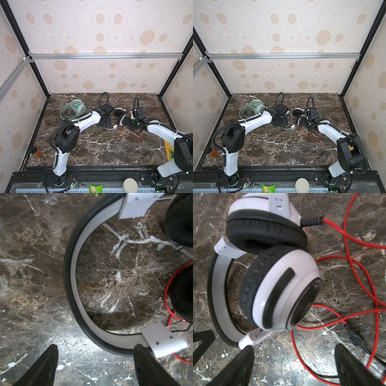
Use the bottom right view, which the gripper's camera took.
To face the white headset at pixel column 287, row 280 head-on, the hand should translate 0.5 cm left and 5.1 cm up.
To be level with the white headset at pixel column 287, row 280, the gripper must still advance 2.4 cm.
